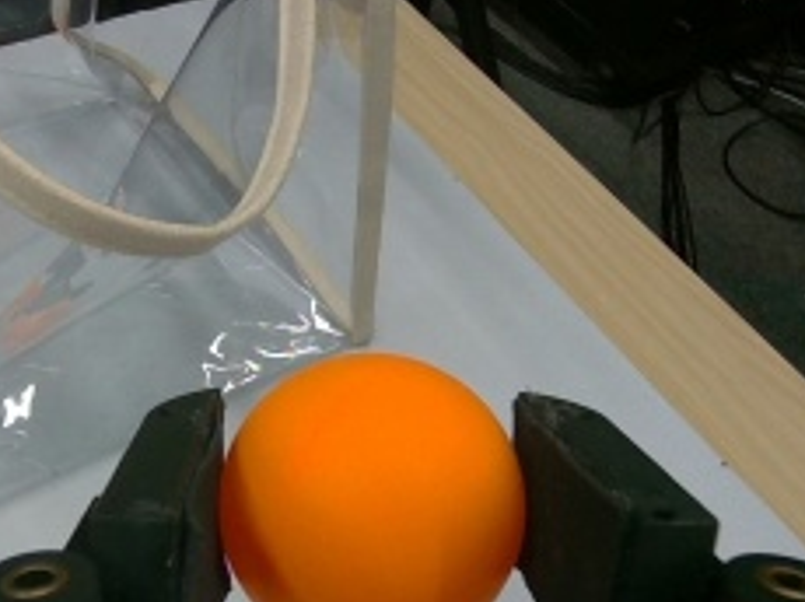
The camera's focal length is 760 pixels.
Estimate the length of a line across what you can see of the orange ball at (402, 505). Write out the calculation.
True size ~ 3.5 cm
Edge pixels: (222, 505), (523, 505)
Apparent size = 523 - 222 = 301 px
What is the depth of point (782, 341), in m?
1.233
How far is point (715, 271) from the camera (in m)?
1.299
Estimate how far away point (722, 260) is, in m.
1.314
